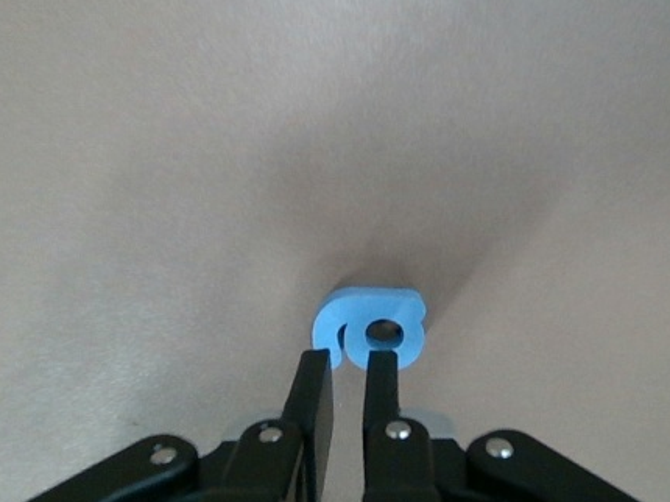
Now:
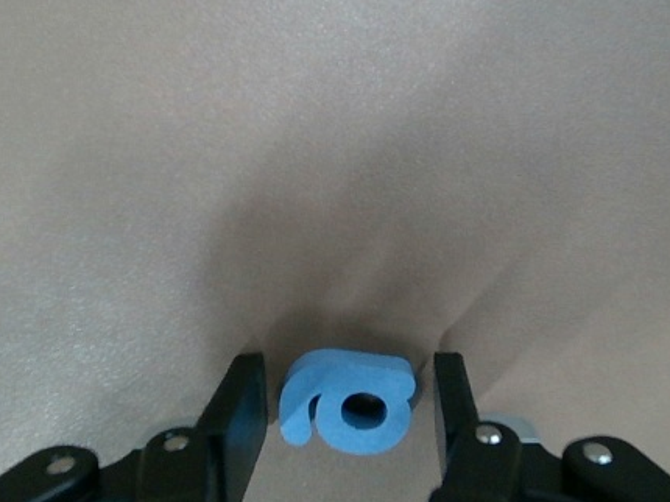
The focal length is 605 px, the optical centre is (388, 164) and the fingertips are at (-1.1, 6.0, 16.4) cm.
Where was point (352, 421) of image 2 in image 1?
[376, 343]
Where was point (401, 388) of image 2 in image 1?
[414, 313]
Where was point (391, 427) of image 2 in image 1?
[409, 347]
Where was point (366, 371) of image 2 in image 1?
[383, 302]
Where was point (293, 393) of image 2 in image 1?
[323, 325]
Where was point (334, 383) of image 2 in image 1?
[357, 313]
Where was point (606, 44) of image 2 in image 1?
[560, 5]
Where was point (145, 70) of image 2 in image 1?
[174, 68]
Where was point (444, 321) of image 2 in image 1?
[447, 255]
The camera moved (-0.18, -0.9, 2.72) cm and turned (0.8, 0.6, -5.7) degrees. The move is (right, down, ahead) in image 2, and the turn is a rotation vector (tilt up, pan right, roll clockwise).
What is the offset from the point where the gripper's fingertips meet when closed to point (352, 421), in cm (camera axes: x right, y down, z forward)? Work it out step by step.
Same point in image 1: (376, 343)
Lens distortion: small
Without the rotation = (376, 343) rotated by (-0.8, -0.6, 5.7) degrees = (351, 350)
Parallax in y = 350 - 421 = -71 px
Pixels from centre = 350 - 164 = 186 px
Depth = (focal length * move down - pixels from centre * move ahead) / parallax = (605 * (-0.9) - 186 * 2.72) / (-71) = (-544.5 - 505.92) / (-71) = -1050.42 / (-71) = 14.8 cm
Right of the camera = (x - centre x) * depth / focal length = (352 - 388) * 14.8 / 605 = -0.9 cm
Down from the camera = (y - centre y) * depth / focal length = (421 - 164) * 14.8 / 605 = 6.3 cm
From the fingertips = (right, down, depth) - fingertips = (-0.9, 6.3, 14.8) - (-1.1, 6.0, 16.4) = (0.2, 0.3, -1.6) cm
Between the fingers? yes
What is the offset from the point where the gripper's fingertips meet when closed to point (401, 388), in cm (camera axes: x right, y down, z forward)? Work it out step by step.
Same point in image 1: (414, 313)
Lens distortion: small
Without the rotation = (414, 313) rotated by (-0.8, -0.6, 5.7) degrees = (392, 323)
Parallax in y = 323 - 388 = -65 px
Pixels from centre = 323 - 164 = 159 px
Depth = (focal length * move down - pixels from centre * move ahead) / parallax = (605 * (-0.9) - 159 * 2.72) / (-65) = (-544.5 - 432.48) / (-65) = -976.98 / (-65) = 15.0 cm
Right of the camera = (x - centre x) * depth / focal length = (401 - 388) * 15.0 / 605 = 0.3 cm
Down from the camera = (y - centre y) * depth / focal length = (388 - 164) * 15.0 / 605 = 5.6 cm
From the fingertips = (right, down, depth) - fingertips = (0.3, 5.6, 15.0) - (-1.1, 6.0, 16.4) = (1.4, -0.4, -1.4) cm
Between the fingers? yes
